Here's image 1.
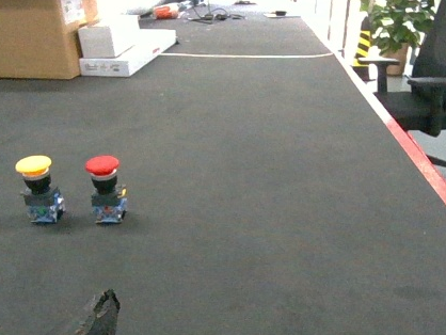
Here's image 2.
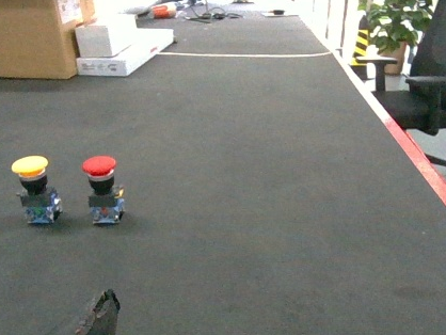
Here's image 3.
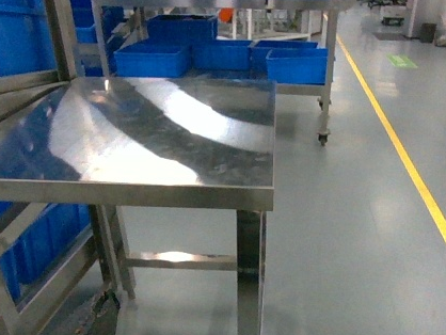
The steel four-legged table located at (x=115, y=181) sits 632 mm from the camera.
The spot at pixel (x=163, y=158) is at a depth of 712 mm.
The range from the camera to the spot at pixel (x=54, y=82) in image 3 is 1182 mm.
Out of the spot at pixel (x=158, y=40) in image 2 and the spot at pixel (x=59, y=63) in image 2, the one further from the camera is the spot at pixel (x=158, y=40) in image 2.
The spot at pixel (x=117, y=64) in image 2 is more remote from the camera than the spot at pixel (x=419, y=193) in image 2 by 604 mm.
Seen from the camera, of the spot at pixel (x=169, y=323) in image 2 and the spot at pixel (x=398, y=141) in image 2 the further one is the spot at pixel (x=398, y=141) in image 2.
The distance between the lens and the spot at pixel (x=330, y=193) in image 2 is 607 mm.
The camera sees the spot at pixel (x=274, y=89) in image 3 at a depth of 1077 mm.
